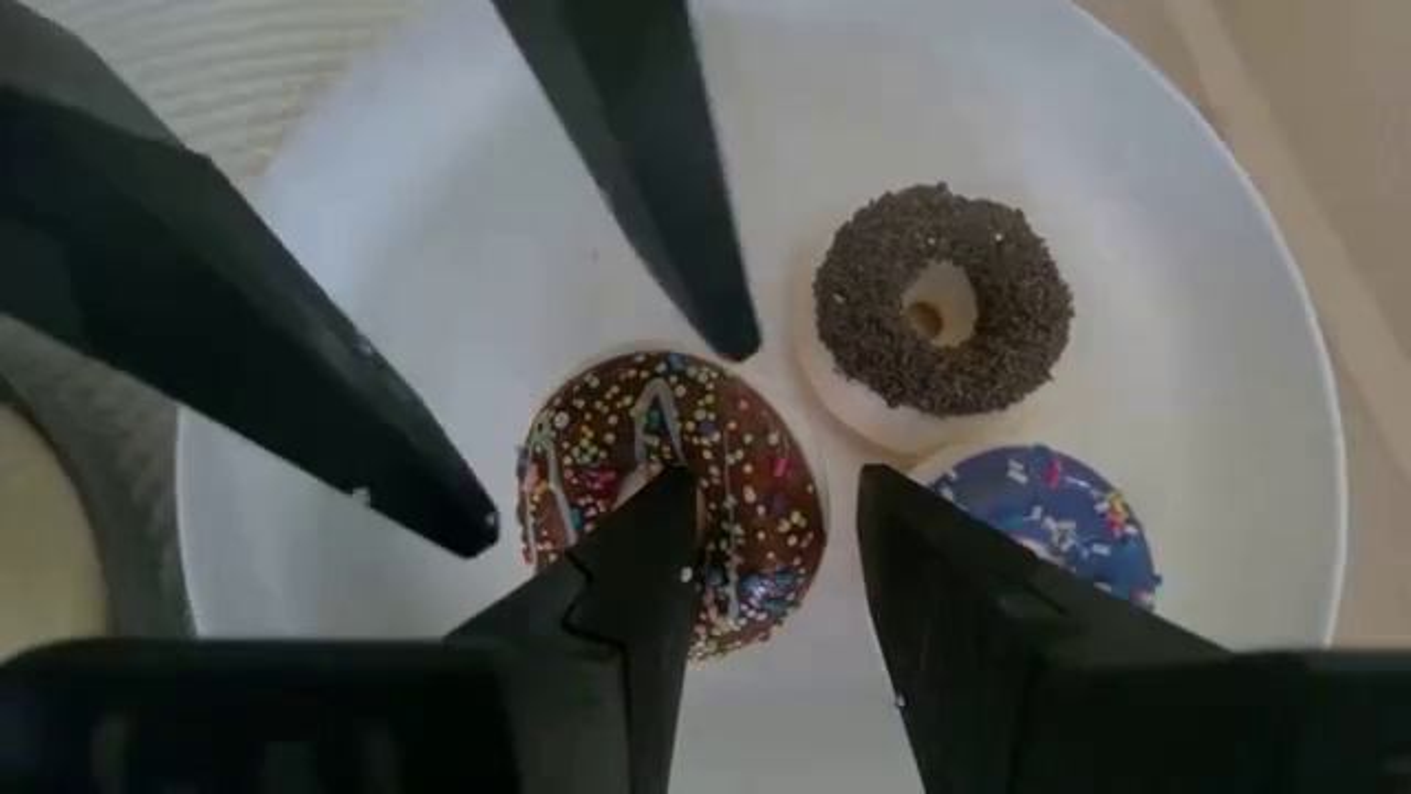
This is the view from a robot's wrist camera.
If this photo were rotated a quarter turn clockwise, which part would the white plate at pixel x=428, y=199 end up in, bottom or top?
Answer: Top.
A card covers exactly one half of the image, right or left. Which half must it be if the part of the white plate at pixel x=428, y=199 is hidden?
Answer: Left.
